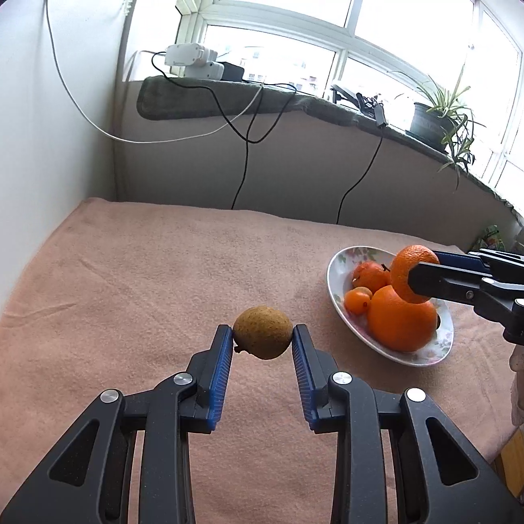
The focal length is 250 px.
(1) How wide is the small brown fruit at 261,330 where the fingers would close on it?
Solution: Looks like 28 mm.
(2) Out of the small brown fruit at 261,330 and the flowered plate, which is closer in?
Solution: Pretty sure it's the small brown fruit.
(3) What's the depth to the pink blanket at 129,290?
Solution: About 222 mm.
